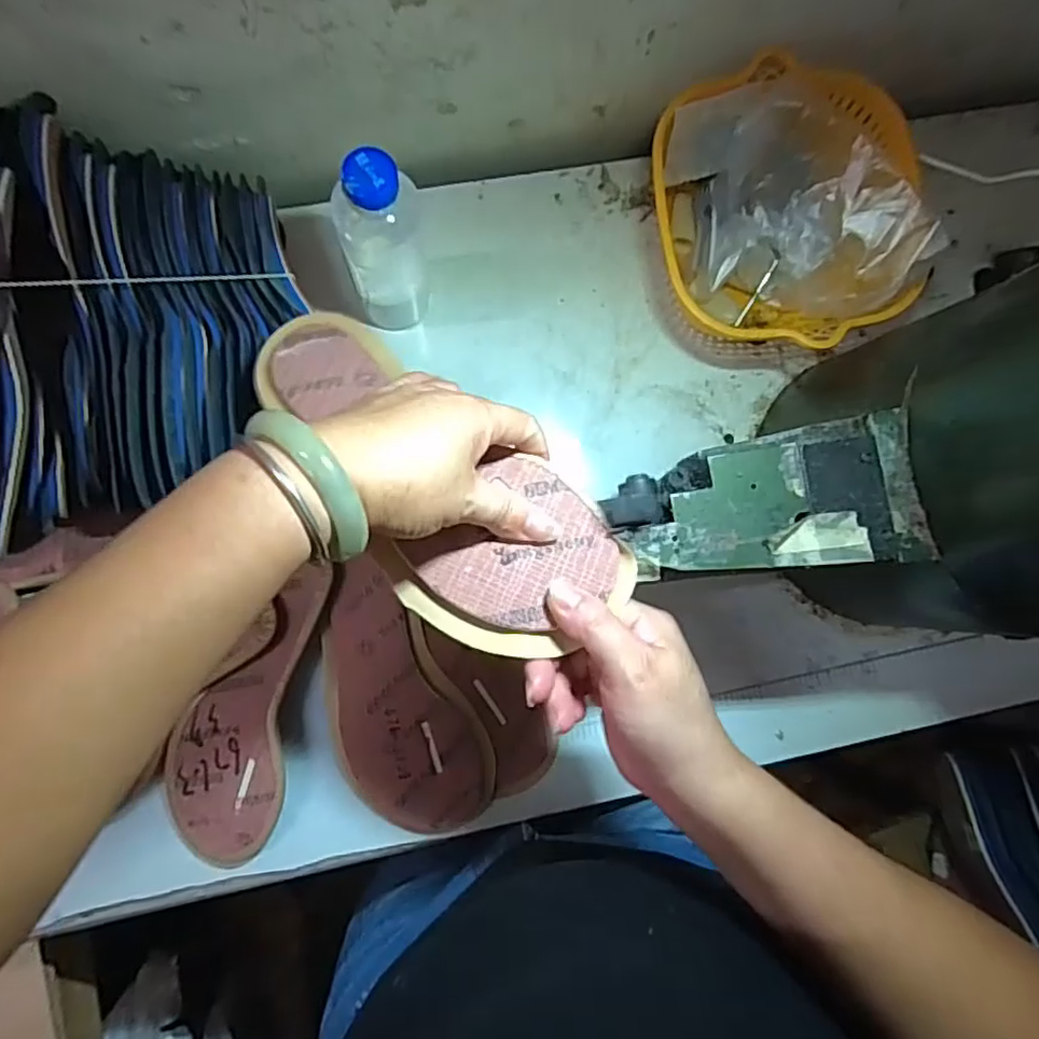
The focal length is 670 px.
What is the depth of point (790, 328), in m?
0.478
